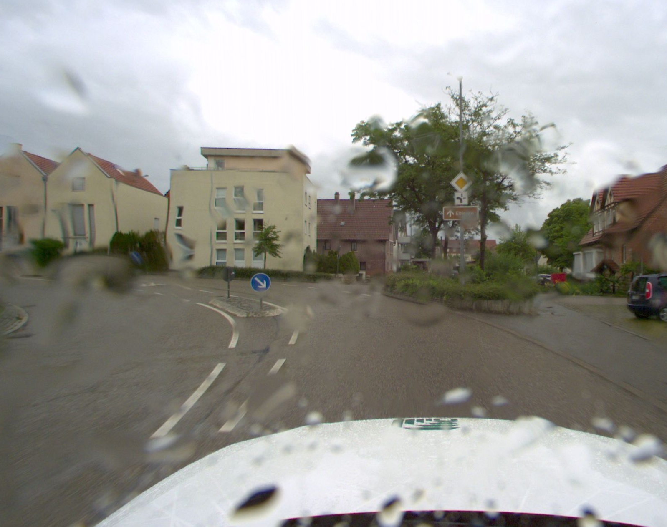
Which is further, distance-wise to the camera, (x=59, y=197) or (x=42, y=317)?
(x=59, y=197)

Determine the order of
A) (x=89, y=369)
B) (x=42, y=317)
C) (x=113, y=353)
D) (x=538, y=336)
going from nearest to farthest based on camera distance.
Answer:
(x=89, y=369) < (x=538, y=336) < (x=113, y=353) < (x=42, y=317)

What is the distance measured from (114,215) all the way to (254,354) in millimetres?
39299

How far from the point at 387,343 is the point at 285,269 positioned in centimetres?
2664

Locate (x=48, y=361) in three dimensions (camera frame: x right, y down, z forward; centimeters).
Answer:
(-465, 164, 805)

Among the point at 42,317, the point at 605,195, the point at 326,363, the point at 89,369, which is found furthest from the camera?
the point at 605,195

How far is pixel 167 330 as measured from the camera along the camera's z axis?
1106 cm

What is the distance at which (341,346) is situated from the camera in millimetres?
7816

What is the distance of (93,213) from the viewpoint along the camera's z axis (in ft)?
137

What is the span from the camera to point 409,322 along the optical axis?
10367 millimetres

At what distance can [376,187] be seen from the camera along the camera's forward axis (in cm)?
2377

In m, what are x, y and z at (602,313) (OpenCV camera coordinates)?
(10.65, 1.95, 14.19)

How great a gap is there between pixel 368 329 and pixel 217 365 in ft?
12.5

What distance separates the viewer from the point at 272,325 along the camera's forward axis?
1102cm

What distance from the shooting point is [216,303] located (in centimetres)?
1633

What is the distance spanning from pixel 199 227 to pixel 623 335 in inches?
1467

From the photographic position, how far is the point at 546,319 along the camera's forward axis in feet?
37.2

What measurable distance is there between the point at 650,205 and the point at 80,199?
153ft

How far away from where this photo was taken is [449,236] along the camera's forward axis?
28275mm

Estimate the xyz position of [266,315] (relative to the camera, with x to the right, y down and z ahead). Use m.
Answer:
(-1.89, 1.57, 13.15)

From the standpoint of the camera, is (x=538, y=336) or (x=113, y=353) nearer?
(x=538, y=336)

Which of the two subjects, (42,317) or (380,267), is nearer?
(42,317)

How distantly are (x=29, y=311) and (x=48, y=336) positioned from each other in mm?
6656
